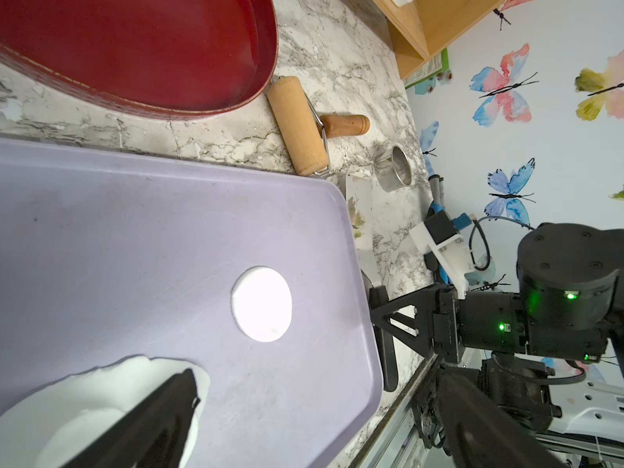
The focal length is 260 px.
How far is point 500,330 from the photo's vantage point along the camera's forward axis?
234 mm

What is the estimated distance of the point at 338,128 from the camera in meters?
0.356

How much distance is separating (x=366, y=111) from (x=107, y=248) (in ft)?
1.453

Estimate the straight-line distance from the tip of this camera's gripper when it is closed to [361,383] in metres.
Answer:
0.259

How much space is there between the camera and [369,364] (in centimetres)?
33.3

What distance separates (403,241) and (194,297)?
38.5 centimetres

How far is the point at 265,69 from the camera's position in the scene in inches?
11.20

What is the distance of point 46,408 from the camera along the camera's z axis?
0.456 feet

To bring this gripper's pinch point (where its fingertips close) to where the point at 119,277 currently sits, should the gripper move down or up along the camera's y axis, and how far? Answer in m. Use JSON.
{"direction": "up", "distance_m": 0.025}

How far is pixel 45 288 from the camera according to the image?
0.487ft

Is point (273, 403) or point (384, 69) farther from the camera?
point (384, 69)

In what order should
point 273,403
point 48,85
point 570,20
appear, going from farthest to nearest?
point 570,20 > point 273,403 > point 48,85

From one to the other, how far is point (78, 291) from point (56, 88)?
0.395ft

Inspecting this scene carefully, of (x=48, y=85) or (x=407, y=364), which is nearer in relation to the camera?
(x=48, y=85)

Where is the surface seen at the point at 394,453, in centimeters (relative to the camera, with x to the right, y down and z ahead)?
(10.7, 26.5, 33.1)

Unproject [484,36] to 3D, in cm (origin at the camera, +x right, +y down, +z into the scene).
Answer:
(39.4, -42.1, 59.9)

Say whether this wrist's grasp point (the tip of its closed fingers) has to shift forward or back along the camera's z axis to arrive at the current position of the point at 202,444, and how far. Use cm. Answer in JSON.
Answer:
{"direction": "forward", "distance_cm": 9.1}

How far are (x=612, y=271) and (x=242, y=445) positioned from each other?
287mm

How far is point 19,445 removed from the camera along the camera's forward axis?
0.427 feet

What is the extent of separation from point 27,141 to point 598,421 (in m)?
0.546

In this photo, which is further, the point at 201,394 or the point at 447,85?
the point at 447,85

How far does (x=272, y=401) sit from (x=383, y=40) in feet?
2.347

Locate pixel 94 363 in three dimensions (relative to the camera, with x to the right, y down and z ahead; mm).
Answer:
(-128, 72, 155)

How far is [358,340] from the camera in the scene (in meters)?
0.329

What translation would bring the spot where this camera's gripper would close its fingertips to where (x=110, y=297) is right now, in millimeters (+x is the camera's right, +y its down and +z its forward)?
(-129, -14, 73)

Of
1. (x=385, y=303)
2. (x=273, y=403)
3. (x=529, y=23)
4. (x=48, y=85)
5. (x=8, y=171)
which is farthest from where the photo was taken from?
(x=529, y=23)

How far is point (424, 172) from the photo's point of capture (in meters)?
0.640
